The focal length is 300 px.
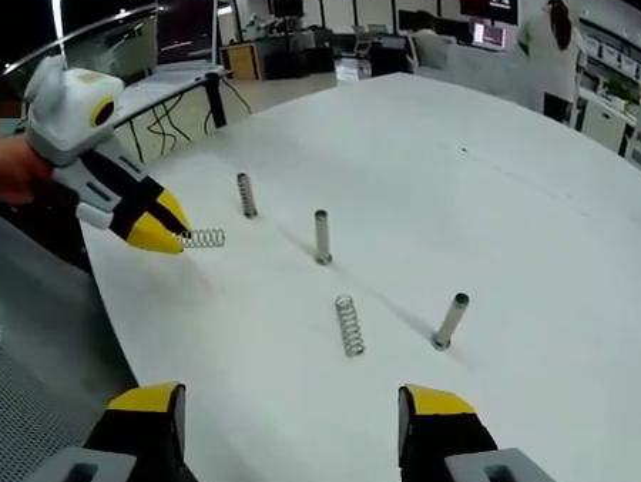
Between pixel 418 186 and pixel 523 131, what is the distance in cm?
47.1

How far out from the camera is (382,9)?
4.45 meters

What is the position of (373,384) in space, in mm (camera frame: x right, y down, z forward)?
(42, 106, 207)

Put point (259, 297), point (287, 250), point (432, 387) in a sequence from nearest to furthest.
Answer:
point (432, 387), point (259, 297), point (287, 250)

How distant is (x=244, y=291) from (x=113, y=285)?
17.2 cm

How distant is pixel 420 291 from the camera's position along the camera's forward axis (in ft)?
0.89

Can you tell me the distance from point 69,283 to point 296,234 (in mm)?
289

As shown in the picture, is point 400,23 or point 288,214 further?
point 400,23

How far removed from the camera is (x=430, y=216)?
354mm

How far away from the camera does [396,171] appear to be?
438mm

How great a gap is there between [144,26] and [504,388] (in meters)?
6.76

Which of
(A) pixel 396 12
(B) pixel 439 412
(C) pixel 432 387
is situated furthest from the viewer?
(A) pixel 396 12

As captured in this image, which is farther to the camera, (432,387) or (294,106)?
(294,106)

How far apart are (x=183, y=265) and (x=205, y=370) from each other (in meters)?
0.14

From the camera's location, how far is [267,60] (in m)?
4.41

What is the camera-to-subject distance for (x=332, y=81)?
4.13m

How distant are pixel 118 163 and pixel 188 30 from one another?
1.662 feet

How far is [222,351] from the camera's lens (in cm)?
23.2

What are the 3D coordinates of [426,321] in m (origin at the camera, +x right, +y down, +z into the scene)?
(0.094, 0.068, 0.246)

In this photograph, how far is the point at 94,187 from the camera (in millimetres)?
189

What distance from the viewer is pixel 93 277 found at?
31.9 centimetres

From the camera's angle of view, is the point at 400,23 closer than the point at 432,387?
No

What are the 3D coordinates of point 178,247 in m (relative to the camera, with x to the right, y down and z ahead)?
(-0.119, 0.004, 0.234)
